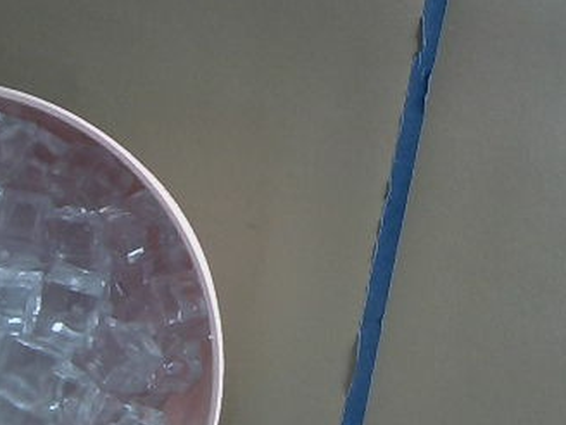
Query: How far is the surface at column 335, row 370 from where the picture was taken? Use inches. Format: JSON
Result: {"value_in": 15.0}
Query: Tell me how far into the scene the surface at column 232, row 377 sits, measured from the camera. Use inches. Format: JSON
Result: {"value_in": 15.2}
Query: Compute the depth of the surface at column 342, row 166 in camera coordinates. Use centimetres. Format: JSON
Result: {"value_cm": 37.2}
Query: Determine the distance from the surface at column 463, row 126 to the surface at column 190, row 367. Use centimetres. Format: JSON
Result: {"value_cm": 16.0}
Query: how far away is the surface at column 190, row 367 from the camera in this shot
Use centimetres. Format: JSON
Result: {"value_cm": 34.0}
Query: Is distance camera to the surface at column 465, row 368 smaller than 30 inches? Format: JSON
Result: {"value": true}
